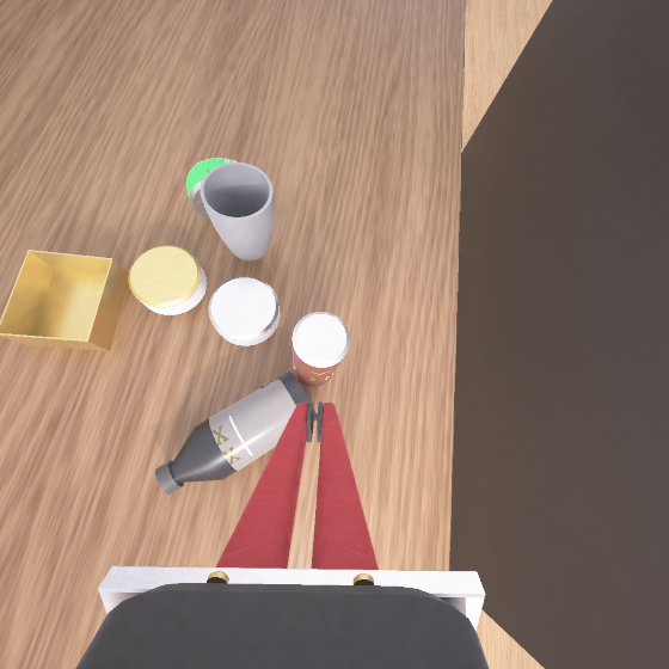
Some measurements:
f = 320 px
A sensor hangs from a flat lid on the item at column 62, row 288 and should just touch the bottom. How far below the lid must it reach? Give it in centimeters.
4
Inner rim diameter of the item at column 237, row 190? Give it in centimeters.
7
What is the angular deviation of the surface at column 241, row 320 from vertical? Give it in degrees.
90
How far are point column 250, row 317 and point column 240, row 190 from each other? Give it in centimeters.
16
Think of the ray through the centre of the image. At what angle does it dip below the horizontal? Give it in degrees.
71
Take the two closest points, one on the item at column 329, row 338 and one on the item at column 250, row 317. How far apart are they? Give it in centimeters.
4
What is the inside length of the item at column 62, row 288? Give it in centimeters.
10
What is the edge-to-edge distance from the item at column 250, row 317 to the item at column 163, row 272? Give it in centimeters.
2
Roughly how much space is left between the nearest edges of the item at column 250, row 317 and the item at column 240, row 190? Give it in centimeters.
3
